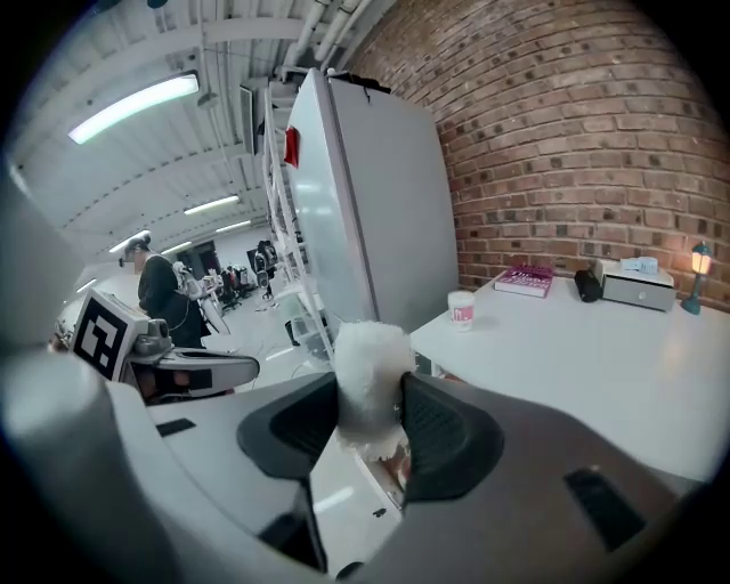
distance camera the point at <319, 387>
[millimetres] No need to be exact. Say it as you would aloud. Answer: eighty millimetres
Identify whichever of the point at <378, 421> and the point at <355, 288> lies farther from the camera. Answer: the point at <355, 288>
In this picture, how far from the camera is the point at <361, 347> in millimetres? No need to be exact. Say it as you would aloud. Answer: eighty-eight millimetres
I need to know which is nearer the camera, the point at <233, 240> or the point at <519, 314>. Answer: the point at <519, 314>
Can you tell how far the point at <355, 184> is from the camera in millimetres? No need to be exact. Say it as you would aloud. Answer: four hundred twenty-one millimetres
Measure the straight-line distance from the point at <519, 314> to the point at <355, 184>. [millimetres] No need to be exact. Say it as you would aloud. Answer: five hundred thirty-four millimetres
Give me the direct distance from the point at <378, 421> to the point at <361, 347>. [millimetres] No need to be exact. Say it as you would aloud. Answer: forty-four millimetres
